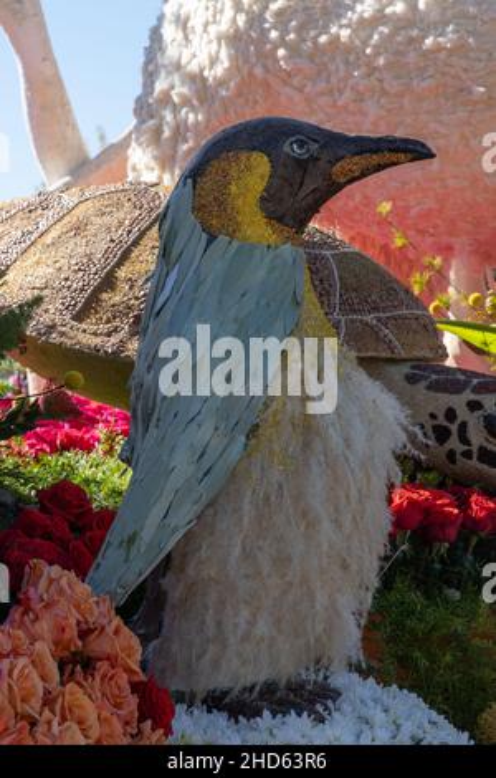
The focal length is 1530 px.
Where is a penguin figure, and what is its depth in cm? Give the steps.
Position in the image: (238, 456)
Opposite edges: (238, 684), (268, 118)
Span in pixels = √((268 − 238)² + (684 − 118)²) = 567 px
Physical span ≈ 88.0 cm
Distance = focal length × physical span ÷ span in pixels = 1530 × 88.0 ÷ 567 = 237.5 cm
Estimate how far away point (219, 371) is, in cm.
232.2
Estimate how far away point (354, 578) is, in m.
2.438
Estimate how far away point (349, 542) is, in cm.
241.4
